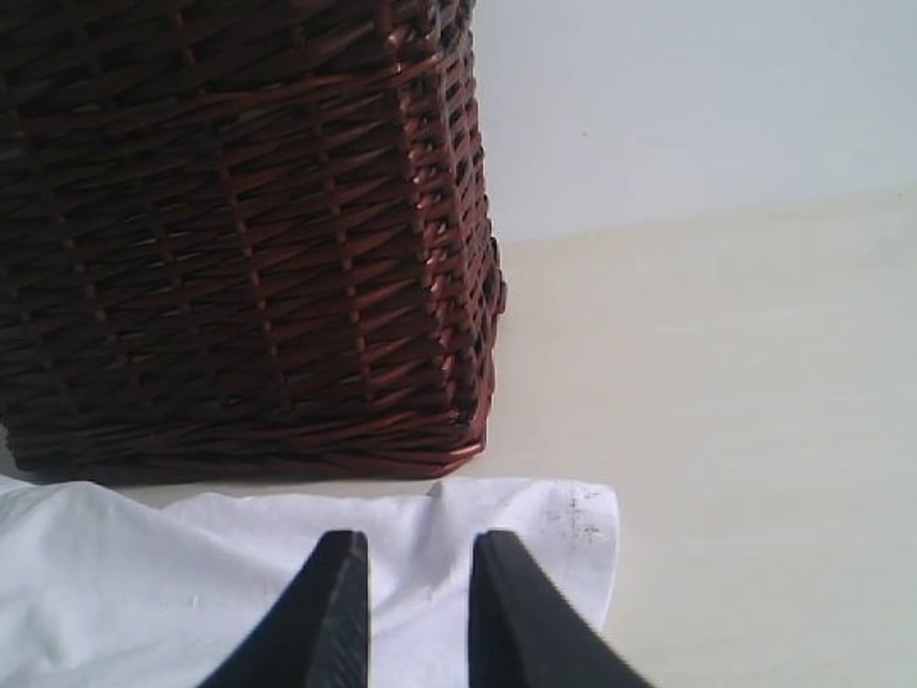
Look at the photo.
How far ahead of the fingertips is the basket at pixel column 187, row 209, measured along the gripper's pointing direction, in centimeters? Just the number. 26.9
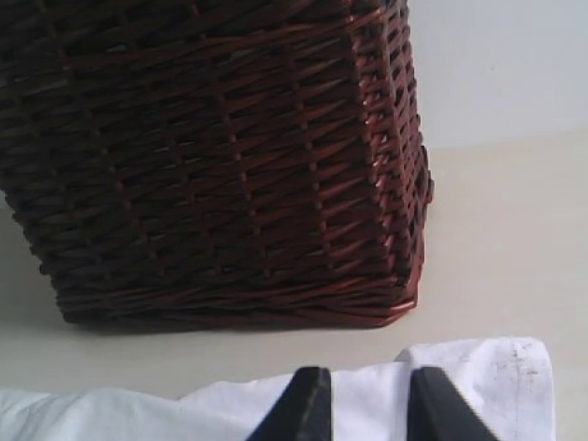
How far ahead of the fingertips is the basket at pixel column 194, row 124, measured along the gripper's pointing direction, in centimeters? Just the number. 26.3
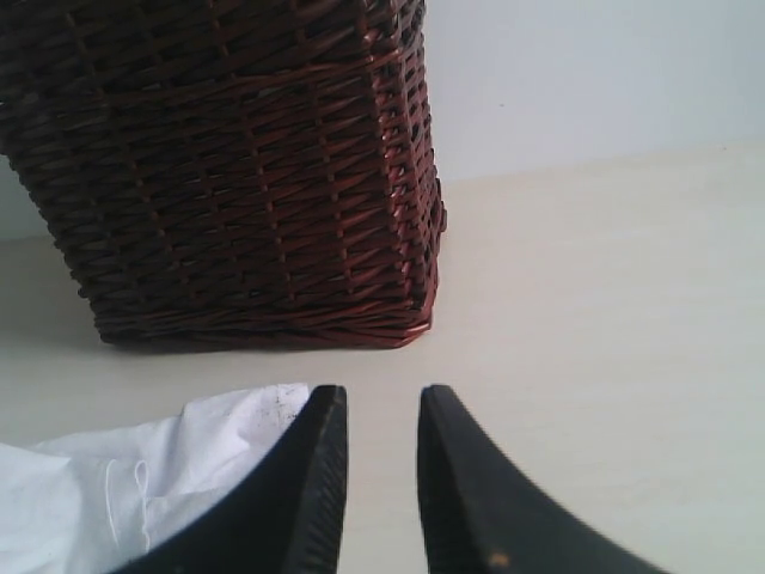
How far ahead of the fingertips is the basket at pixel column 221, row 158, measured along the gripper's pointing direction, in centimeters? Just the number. 26.3
